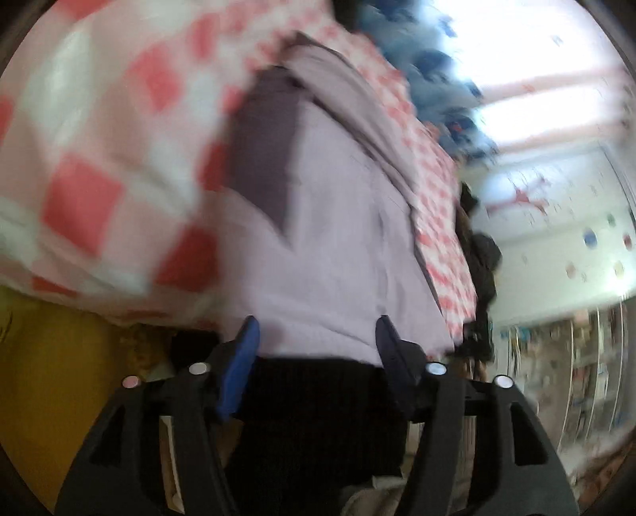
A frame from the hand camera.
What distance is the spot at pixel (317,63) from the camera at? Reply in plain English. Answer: 353 mm.
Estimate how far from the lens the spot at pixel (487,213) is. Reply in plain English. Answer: It's about 1635 mm away.
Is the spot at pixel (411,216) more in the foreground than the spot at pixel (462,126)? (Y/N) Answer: Y
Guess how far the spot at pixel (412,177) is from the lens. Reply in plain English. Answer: About 614 mm.
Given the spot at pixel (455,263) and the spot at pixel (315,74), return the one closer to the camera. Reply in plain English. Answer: Looks like the spot at pixel (315,74).
